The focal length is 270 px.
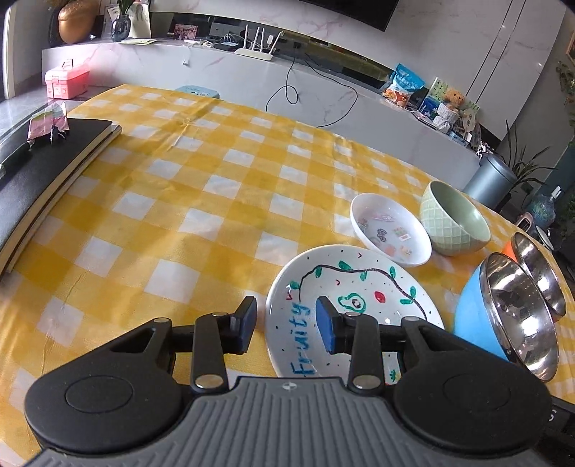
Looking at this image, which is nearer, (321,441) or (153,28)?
(321,441)

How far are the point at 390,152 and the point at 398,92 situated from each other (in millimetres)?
375

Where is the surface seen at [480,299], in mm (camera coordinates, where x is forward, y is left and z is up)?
(148, -133, -41)

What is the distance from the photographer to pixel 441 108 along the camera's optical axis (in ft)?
4.199

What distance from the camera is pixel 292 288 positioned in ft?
0.567

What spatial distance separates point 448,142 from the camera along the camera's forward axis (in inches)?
50.61

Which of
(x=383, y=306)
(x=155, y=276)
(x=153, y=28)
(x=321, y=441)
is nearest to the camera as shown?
(x=321, y=441)

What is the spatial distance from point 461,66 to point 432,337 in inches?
71.32

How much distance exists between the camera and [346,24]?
1.097 meters

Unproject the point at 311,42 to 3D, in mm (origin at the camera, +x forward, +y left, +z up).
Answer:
(1220, -130, 1125)

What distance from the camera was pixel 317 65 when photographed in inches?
50.65

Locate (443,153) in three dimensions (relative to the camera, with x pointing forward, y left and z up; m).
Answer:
(1.334, -0.915, 0.512)

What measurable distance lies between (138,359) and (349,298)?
0.495 ft

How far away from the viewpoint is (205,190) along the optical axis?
8.83 inches

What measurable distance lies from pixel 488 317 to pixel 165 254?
0.222 m

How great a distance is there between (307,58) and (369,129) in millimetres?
556

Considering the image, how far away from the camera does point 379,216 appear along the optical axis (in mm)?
273

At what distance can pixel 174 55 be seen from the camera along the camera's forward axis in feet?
3.520

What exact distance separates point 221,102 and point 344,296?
1.114 ft

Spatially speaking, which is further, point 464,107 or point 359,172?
point 464,107

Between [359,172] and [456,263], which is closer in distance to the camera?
[456,263]

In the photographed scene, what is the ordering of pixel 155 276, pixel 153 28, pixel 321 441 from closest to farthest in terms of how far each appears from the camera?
pixel 321 441
pixel 155 276
pixel 153 28

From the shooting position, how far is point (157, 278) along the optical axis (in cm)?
15.5
